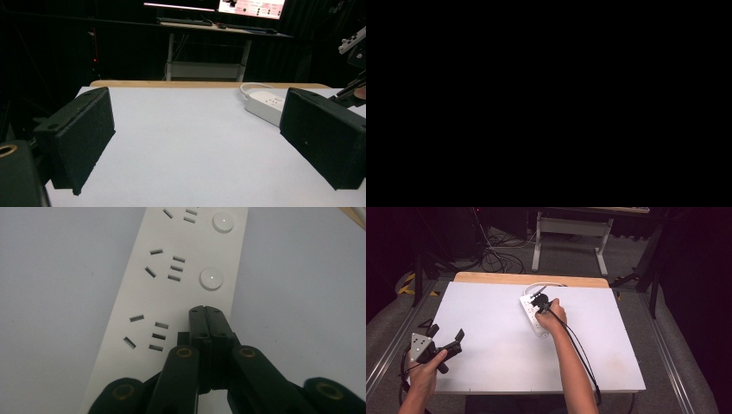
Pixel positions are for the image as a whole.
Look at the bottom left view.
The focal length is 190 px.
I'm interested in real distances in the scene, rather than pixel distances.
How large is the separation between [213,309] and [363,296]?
17.5 cm

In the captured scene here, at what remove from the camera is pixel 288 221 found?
7.25 inches

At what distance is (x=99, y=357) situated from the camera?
0.100m

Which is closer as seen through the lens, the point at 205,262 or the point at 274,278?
the point at 205,262

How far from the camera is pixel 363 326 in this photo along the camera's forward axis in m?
0.174

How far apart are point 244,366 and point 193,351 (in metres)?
0.019

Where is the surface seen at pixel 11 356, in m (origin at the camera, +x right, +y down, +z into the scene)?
(-0.108, 0.029, 0.118)

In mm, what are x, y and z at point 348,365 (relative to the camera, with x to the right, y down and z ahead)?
(145, 48, 163)

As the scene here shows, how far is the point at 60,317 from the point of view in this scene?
128 millimetres

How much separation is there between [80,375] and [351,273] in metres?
0.255

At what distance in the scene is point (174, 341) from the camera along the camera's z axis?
0.355 ft

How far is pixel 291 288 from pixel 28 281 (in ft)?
0.683

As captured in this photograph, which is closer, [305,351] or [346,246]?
[305,351]

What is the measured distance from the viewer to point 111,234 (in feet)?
0.483

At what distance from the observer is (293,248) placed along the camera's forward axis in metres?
0.178

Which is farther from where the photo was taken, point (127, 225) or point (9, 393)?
point (127, 225)

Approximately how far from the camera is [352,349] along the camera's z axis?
6.57 inches
